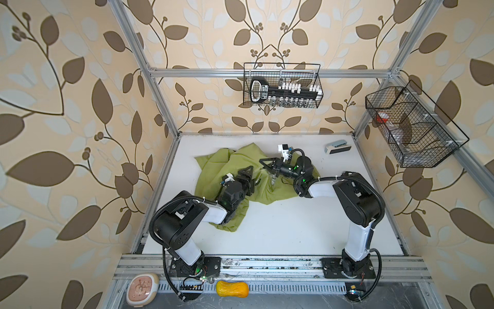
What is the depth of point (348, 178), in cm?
58.2
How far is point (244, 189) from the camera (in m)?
0.797
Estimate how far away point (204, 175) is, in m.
0.995
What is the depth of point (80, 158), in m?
0.602
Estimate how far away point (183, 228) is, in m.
0.462
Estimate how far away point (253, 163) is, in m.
0.874
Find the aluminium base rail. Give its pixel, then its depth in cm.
(160, 266), 76.8 cm
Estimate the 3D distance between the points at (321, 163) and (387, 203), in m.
0.383
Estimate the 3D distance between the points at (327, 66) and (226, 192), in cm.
76.7
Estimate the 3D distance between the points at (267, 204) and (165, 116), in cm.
79.4
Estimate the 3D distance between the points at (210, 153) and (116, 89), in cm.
51.2
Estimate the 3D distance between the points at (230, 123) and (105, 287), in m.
0.945
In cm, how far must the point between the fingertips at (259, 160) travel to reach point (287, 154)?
12.7
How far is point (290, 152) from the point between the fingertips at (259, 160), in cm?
14.2
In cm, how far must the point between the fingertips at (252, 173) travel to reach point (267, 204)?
16.8
